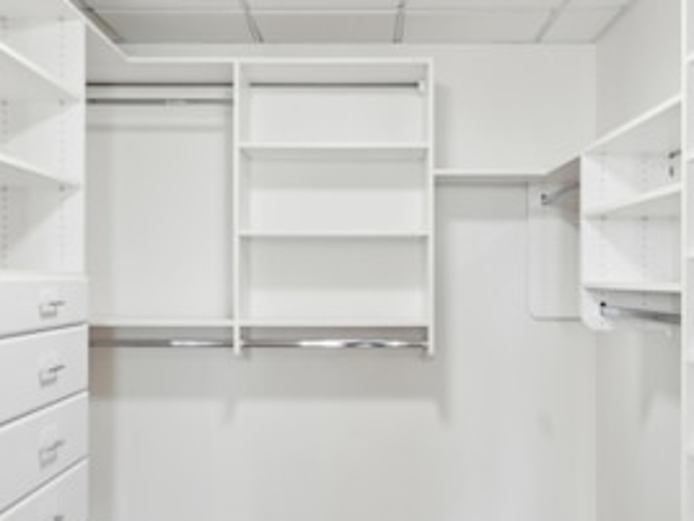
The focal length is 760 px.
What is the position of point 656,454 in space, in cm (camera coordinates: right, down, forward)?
(105, 66, 260)

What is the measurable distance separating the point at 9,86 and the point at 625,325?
6.98ft

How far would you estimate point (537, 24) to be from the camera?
3055 mm

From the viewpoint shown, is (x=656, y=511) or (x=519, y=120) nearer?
(x=656, y=511)

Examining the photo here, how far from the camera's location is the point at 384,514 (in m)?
3.17

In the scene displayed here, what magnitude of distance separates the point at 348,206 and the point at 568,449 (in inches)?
54.4

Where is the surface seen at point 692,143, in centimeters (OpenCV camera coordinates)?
(79, -27, 178)

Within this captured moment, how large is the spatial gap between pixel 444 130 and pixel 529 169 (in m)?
0.42

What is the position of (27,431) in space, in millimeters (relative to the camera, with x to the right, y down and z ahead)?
(-861, 461, 2006)

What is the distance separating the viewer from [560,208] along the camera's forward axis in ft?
10.5

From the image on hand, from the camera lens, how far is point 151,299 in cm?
317

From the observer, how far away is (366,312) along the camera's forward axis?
3.15 metres

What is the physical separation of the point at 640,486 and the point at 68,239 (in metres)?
2.16

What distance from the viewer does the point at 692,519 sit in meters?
1.79

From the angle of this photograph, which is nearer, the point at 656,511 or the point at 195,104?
the point at 656,511

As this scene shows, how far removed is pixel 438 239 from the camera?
3232 millimetres

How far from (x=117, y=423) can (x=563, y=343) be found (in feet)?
6.25

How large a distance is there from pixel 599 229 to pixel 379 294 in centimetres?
93

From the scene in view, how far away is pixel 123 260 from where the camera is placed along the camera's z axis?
3180mm

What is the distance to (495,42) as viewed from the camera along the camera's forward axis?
3264mm
